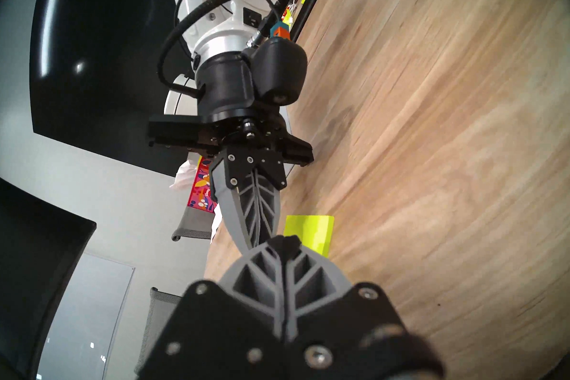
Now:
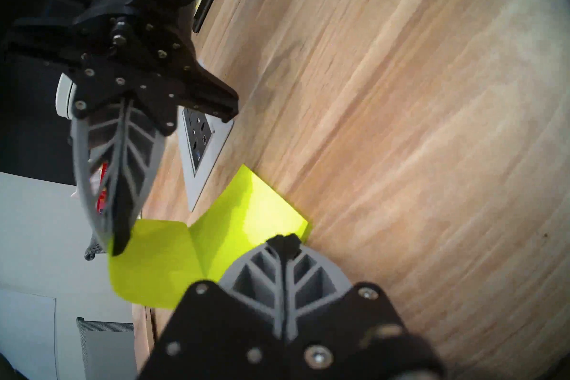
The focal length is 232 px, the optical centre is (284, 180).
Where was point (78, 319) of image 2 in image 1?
[152, 289]
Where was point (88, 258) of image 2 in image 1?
[174, 239]
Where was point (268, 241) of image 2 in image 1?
on the gripper
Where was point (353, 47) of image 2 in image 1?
[374, 128]
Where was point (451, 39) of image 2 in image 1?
[428, 140]
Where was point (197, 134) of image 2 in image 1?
hidden
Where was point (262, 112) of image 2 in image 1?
[315, 157]
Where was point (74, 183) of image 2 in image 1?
[173, 175]
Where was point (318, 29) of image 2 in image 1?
[359, 103]
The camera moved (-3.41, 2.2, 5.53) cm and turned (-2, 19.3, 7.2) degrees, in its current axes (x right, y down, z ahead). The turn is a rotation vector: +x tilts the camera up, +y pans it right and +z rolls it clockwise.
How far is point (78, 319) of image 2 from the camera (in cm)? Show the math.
Same point in image 1: (152, 289)
Lens distortion: too large to triangulate
Depth ≈ 71.2 cm
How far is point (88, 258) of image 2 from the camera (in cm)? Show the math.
Same point in image 1: (174, 239)
Lens distortion: too large to triangulate
Depth ≈ 69.6 cm
